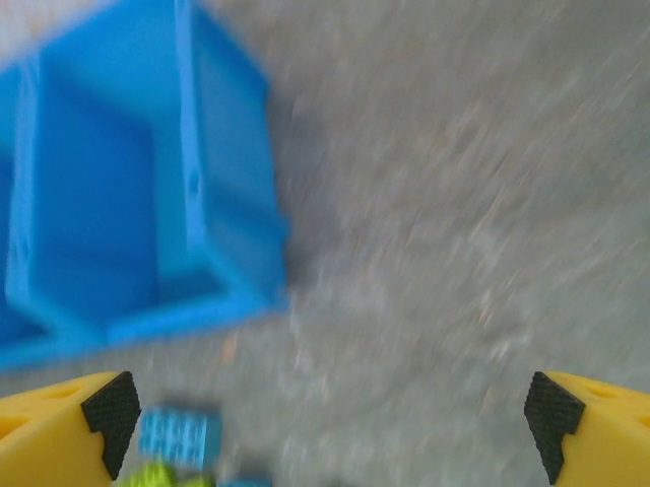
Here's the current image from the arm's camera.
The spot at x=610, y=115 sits 245 mm from the camera.
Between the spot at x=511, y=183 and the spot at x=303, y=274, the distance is 160 mm.
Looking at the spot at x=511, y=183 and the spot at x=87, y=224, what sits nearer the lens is the spot at x=511, y=183.
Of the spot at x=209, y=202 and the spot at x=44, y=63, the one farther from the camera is the spot at x=44, y=63.
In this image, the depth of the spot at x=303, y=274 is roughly 305 mm.
